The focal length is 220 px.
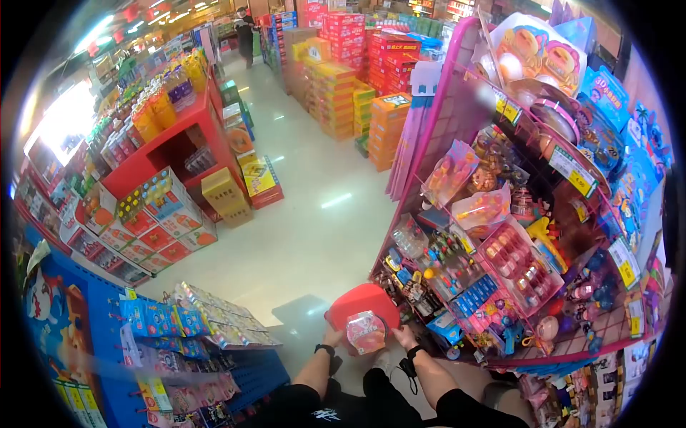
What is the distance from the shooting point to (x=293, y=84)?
2.29 meters

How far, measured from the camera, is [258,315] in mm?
1861

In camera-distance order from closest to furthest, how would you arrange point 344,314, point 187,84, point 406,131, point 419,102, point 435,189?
1. point 419,102
2. point 406,131
3. point 435,189
4. point 344,314
5. point 187,84

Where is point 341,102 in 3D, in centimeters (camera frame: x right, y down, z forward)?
(-3.7, -101.1, 173.2)

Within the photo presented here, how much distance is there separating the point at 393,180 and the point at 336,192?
1695 millimetres

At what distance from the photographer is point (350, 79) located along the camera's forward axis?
156.3cm

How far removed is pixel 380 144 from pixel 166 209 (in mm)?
1586

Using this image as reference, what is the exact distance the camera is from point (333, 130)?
2032mm

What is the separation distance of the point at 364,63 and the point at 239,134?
4.591ft

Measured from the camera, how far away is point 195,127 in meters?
1.08

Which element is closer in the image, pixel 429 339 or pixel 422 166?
pixel 422 166

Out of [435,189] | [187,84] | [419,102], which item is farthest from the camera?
[187,84]

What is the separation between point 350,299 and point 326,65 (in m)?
1.84

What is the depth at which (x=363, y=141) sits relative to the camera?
1.88m

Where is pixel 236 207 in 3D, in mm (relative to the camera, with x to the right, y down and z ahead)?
(-816, -79, 1487)

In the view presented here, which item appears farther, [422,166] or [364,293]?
[364,293]

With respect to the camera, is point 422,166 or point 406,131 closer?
point 406,131

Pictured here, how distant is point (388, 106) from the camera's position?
140.7 cm

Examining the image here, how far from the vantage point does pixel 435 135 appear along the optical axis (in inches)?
18.86

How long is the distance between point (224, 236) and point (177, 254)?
0.48 metres

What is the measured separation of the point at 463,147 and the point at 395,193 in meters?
0.26

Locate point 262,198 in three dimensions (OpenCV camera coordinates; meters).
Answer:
(-0.658, -0.157, 1.630)

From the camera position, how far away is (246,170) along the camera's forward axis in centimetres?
168.7
